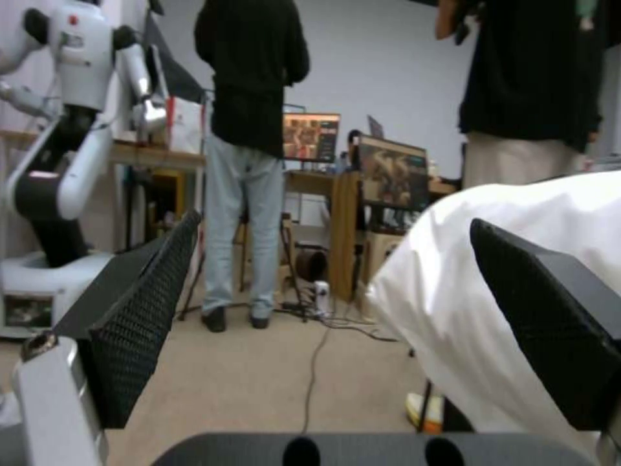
Find the depth of the surface at (237,44). Give it in m.
~1.41 m
What's the depth to the surface at (170,349)? Give it in m.
~1.39 m
From the surface at (226,33), how far is the surface at (273,171)? Give it in m.
~0.51 m
How much extra depth does the surface at (275,219) have over the surface at (226,33)? Give it in m.
~0.22 m
What depth would a depth sensor at the camera report for the surface at (273,171)? Give it in m.
~1.57 m
The surface at (248,151) to the surface at (237,158), how far? Give it in m.
~0.06 m
